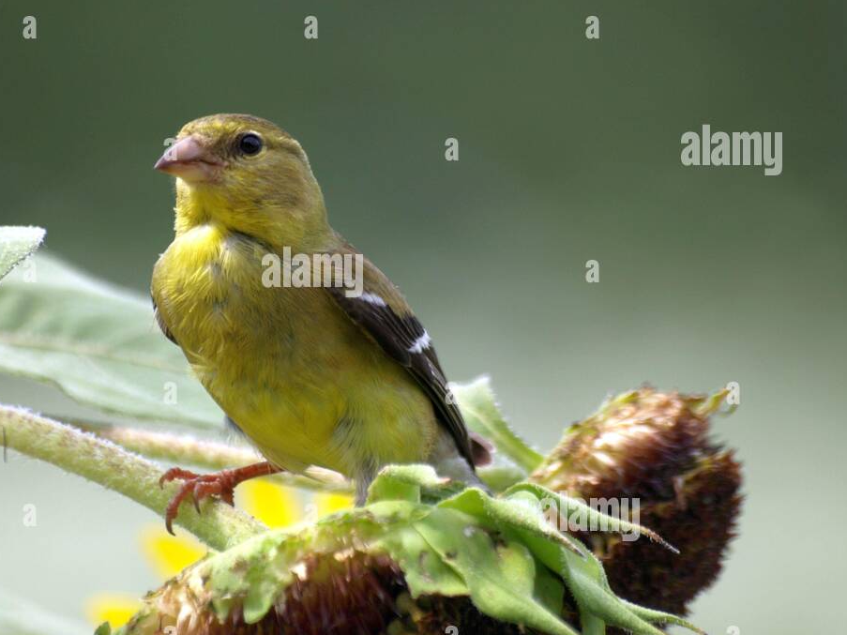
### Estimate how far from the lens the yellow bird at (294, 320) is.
Approximately 44.0 cm.

